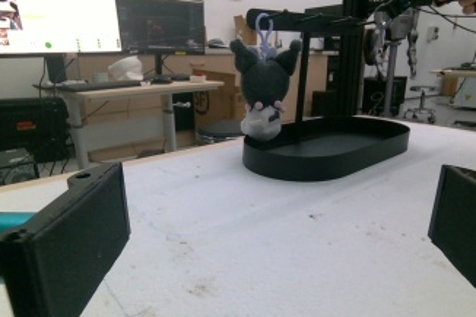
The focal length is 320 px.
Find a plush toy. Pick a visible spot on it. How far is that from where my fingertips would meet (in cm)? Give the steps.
Where the fingertips would meet: pixel (274, 180), depth: about 11.4 cm
Plush toy: pixel (266, 67), depth: about 40.1 cm
Forward = object depth - fingertip depth = 40.1 - 11.4 = 28.7 cm
Right of the fingertips: about 1.5 cm
Down from the fingertips: about -12.3 cm
Distance = sqrt(forward^2 + right^2 + down^2) = sqrt(28.7^2 + 1.5^2 + (-12.3)^2) = 31.3 cm
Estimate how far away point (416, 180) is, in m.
0.37
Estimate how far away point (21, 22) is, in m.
1.36
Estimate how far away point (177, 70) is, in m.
2.37
